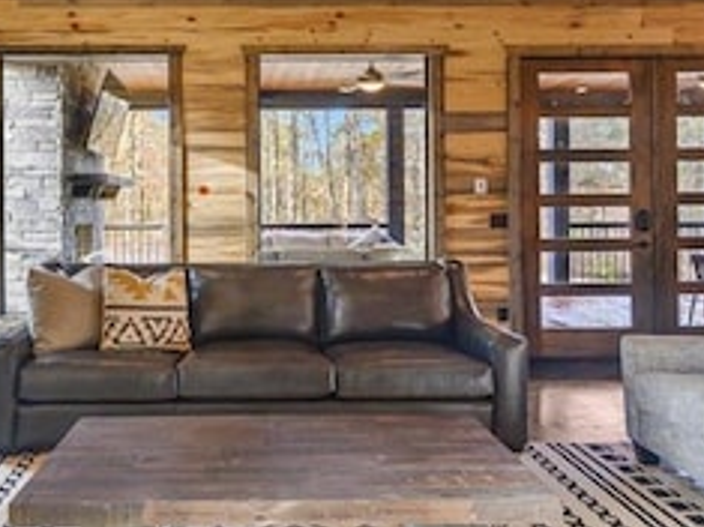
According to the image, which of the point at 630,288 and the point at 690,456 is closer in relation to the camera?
the point at 690,456

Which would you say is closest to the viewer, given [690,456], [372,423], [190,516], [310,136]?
[190,516]

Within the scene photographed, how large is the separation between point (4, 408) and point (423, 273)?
2.15 m

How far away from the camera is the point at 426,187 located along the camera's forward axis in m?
5.92

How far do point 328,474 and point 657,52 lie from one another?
4707 mm

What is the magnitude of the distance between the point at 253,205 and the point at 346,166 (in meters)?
5.37

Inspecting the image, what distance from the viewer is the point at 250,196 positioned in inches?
224

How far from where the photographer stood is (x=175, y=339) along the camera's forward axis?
3915mm

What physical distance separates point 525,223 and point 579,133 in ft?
2.46

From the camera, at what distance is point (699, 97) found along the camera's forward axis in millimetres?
6159

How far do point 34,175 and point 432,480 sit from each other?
195 inches

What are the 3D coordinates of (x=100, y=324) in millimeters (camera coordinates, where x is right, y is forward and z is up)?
(-1231, 3879, -295)

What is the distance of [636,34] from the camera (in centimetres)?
588

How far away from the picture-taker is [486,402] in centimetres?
377

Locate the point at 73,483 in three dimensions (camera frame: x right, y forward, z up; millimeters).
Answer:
(-727, 2085, -568)

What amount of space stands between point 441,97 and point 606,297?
1.85 meters

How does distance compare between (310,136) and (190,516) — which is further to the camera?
(310,136)

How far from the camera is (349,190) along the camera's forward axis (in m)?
11.0

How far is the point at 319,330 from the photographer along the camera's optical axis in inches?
164

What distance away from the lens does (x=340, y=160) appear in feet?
35.9

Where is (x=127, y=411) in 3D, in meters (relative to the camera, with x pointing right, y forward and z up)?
(-1.00, 3.56, -0.65)

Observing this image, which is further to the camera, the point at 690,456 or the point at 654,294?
the point at 654,294

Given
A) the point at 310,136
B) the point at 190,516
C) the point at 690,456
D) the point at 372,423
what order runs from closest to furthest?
1. the point at 190,516
2. the point at 372,423
3. the point at 690,456
4. the point at 310,136
